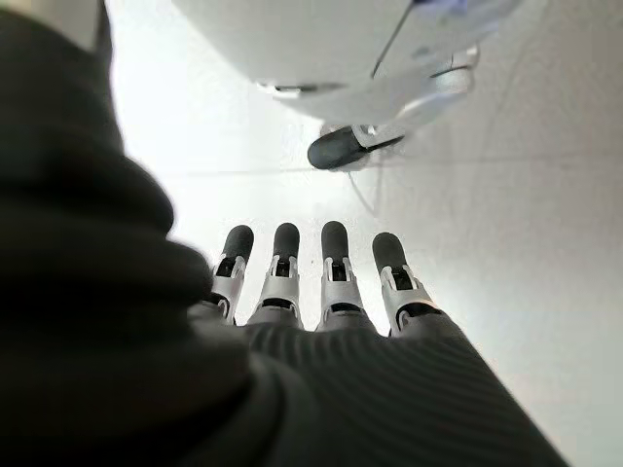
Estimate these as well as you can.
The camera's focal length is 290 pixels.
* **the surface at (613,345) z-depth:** 32.6 cm
